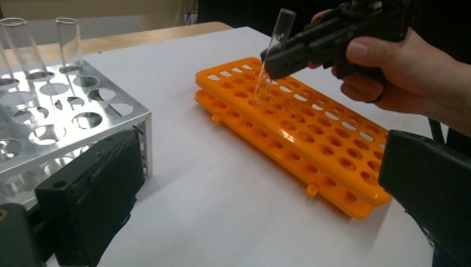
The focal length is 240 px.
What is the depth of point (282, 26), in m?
0.220
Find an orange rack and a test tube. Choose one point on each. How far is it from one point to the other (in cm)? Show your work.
Orange rack: at (318, 137), depth ≈ 24.7 cm
Test tube: at (68, 25), depth ≈ 18.5 cm
Gap across the image ≈ 23.2 cm
Depth gap = 24.7 - 18.5 = 6.2 cm
Total distance = √(gap across the image² + depth gap²) = √(23.2² + 6.2²) = 24.0 cm
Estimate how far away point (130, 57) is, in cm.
39.4
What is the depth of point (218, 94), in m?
0.280
